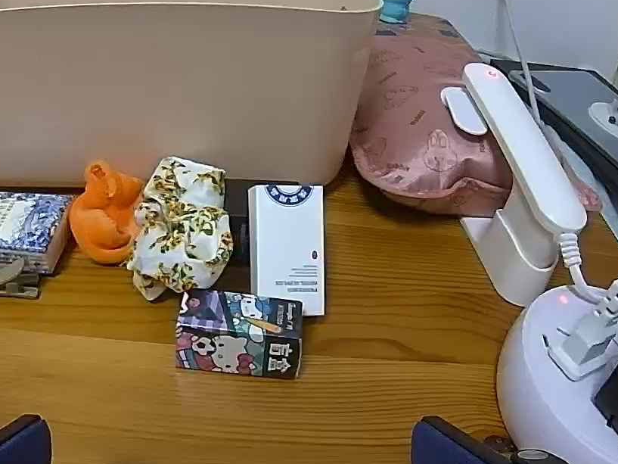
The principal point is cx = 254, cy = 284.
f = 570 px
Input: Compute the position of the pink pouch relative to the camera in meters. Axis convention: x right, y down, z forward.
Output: [0.093, -0.081, 0.302]
